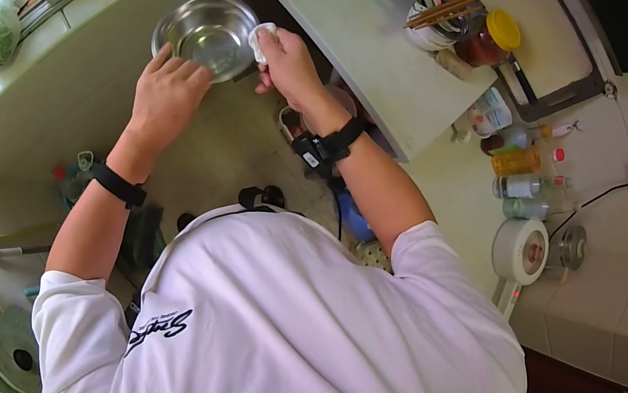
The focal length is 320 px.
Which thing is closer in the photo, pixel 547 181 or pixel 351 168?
pixel 351 168

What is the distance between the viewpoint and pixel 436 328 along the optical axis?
0.257 meters

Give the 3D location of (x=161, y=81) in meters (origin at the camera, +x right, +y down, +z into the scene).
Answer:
(-0.181, -0.138, 0.337)

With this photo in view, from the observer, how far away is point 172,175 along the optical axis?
1281mm

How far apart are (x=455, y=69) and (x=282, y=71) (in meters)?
0.478

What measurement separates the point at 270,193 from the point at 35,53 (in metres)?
1.067

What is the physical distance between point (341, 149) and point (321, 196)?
104.1 centimetres

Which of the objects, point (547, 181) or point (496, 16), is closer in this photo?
point (496, 16)

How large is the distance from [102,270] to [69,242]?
0.057 m

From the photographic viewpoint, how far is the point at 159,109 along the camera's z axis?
34.6 cm

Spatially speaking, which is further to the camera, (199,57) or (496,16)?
(496,16)

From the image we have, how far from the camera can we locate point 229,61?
44.2 cm

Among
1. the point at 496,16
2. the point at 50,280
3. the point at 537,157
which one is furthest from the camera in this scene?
the point at 537,157

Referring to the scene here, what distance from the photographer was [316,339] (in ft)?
0.829

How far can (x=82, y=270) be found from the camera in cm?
28.5

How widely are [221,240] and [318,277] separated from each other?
0.453 ft

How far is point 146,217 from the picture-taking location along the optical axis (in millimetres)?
1201

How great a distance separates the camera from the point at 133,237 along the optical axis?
1.140 meters

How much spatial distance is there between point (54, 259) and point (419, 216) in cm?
45.9

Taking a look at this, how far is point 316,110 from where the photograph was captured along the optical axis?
0.399m

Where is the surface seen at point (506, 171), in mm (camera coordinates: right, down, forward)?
(606, -66, 870)

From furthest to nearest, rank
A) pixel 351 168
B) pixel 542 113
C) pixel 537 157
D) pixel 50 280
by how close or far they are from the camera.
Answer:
pixel 537 157, pixel 542 113, pixel 351 168, pixel 50 280

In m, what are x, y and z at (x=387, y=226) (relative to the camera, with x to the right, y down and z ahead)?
(0.099, 0.040, 0.421)
